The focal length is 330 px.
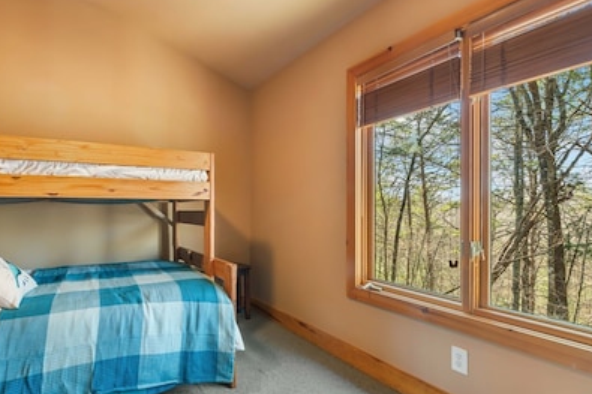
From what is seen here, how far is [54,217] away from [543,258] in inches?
127

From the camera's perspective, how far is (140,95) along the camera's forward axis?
293 cm

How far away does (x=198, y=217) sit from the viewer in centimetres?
270

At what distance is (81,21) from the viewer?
8.80ft

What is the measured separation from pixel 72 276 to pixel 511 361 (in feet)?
8.15

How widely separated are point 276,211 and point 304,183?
0.50 metres

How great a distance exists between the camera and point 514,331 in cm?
143

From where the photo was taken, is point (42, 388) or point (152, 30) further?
point (152, 30)

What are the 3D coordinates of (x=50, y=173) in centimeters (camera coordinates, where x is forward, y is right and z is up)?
(169, -134, 13)

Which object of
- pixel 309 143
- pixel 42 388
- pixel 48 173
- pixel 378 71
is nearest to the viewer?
pixel 42 388

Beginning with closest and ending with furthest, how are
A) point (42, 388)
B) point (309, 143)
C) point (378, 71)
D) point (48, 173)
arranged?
point (42, 388) < point (48, 173) < point (378, 71) < point (309, 143)

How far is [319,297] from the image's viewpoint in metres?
2.49

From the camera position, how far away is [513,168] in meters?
1.57

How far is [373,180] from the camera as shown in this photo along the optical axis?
7.32 ft

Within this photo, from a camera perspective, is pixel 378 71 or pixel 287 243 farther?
pixel 287 243

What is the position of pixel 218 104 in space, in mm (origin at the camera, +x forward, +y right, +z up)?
(3344, -818, 928)

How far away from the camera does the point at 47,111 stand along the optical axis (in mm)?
2530

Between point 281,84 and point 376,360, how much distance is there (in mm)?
2323

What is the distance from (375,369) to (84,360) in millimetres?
1581

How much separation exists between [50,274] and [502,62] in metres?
2.89

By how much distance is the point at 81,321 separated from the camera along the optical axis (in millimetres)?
1451

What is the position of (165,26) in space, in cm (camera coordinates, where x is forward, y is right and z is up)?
(278, -112, 143)
